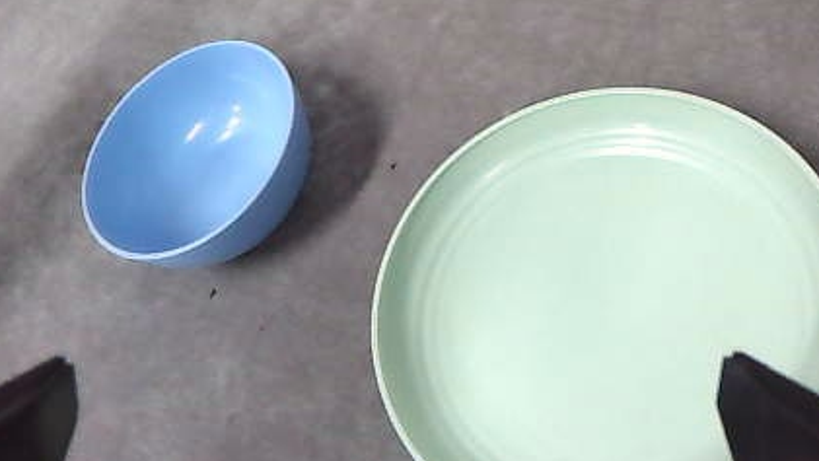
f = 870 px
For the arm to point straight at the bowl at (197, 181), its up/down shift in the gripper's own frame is 4.7 inches down.
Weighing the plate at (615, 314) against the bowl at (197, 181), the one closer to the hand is the plate.
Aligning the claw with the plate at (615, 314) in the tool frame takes 3.6 inches right and 4.7 inches down.
